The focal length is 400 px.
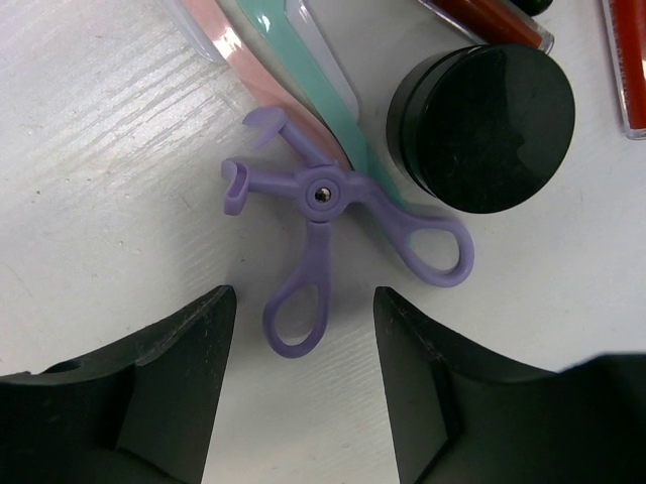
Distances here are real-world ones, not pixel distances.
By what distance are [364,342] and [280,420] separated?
0.177 ft

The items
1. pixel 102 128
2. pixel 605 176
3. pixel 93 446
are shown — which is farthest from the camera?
pixel 605 176

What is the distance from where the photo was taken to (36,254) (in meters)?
0.135

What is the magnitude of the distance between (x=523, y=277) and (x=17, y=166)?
0.606ft

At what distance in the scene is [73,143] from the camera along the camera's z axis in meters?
0.122

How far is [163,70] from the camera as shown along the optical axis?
0.116 metres

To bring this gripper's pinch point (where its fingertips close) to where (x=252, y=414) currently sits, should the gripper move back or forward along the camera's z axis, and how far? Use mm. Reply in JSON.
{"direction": "forward", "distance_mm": 23}

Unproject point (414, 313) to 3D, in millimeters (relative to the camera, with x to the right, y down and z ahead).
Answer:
(27, 18, 112)

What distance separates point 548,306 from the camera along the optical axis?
165 mm

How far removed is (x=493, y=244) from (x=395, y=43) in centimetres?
8.1

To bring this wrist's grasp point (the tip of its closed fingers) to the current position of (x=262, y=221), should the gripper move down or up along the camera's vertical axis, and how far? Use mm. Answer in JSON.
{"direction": "up", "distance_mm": 26}

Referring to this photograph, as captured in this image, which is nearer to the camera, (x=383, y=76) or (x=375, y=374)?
(x=383, y=76)

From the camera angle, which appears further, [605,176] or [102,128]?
[605,176]

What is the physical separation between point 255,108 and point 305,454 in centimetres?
15.4

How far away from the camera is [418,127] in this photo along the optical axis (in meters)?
0.100

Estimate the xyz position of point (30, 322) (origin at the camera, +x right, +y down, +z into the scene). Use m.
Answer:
(-0.107, 0.027, 0.144)

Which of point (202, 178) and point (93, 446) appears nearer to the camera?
point (93, 446)

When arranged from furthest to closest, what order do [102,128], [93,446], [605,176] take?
[605,176] → [102,128] → [93,446]

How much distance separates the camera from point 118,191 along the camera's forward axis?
129mm

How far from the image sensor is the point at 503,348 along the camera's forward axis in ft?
0.562

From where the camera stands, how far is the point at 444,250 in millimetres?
149

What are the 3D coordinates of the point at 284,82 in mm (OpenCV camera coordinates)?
(-11, -52, 122)

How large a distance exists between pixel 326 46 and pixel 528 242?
0.340 ft

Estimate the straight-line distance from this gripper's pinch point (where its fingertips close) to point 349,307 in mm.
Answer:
19

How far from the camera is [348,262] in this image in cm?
14.8

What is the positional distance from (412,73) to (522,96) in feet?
0.111

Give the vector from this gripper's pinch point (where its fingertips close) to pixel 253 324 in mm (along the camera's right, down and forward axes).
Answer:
(-20, 13, 5)
